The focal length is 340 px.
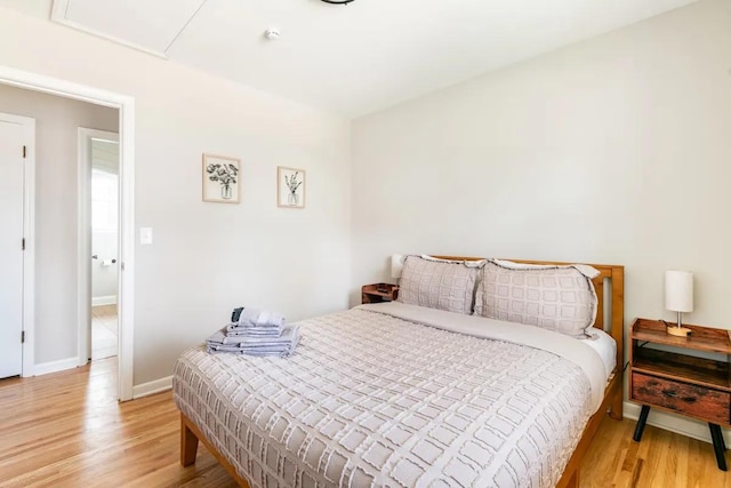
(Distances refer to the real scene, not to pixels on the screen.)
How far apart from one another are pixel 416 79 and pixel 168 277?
2572 mm

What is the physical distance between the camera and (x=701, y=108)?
6.40 ft

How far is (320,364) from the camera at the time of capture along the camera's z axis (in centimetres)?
156

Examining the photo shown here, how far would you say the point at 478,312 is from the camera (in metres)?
2.37

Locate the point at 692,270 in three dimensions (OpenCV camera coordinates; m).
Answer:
(1.89, 0.15, 1.98)

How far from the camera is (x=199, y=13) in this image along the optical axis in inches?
80.3

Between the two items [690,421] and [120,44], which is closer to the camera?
[690,421]

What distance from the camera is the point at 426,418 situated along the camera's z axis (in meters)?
1.07

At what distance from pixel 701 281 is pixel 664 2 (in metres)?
1.61

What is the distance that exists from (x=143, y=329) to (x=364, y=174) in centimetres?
252

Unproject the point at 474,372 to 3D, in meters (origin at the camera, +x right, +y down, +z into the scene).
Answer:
(0.46, 0.54, 1.46)

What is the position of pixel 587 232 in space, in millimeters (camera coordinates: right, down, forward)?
(1506, -77, 2322)

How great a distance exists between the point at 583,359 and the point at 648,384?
56 cm

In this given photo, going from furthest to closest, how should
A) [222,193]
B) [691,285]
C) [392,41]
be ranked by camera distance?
1. [222,193]
2. [392,41]
3. [691,285]

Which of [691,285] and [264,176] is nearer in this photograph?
[691,285]

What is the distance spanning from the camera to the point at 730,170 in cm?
187

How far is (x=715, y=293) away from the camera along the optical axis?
1.92m

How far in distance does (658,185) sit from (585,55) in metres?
1.00

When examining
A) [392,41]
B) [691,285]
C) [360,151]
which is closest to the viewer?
[691,285]

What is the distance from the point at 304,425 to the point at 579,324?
1671 millimetres

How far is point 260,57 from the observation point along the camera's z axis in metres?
2.56

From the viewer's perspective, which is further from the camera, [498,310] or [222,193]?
[222,193]

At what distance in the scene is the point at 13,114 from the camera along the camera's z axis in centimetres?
272
